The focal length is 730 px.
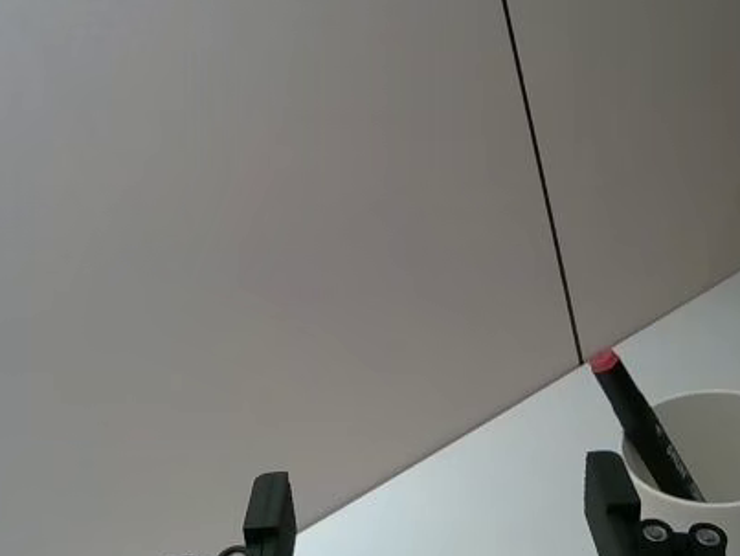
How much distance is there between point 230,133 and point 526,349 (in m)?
0.301

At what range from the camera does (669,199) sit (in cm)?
63.1

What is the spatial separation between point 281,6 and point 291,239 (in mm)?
149

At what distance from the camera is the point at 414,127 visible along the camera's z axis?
0.507 meters

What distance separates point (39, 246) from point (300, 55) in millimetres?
194

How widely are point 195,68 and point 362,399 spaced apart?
0.259 metres

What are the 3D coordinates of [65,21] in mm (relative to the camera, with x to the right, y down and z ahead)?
(-167, -141, 399)

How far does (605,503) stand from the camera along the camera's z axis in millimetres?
164

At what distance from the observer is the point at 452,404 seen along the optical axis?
578 millimetres

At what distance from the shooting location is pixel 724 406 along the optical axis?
14.31 inches

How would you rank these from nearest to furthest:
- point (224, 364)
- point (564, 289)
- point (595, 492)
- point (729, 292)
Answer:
1. point (595, 492)
2. point (224, 364)
3. point (564, 289)
4. point (729, 292)

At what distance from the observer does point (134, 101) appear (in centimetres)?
42.4

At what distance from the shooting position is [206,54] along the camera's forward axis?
0.435 m

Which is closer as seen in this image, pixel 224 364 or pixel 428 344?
pixel 224 364

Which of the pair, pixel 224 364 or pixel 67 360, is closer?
pixel 67 360

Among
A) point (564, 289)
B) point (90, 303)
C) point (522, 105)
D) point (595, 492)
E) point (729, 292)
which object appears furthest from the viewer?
point (729, 292)

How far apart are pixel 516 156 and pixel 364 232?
5.45 inches

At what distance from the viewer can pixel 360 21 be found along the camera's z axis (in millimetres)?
472

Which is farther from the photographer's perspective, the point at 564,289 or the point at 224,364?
the point at 564,289

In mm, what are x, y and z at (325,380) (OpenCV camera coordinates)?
(-31, 73, 523)

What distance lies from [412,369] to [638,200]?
0.822 ft

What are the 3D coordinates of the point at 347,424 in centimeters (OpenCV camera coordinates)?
(-1.6, 10.8, 53.9)

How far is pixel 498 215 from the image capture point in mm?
556
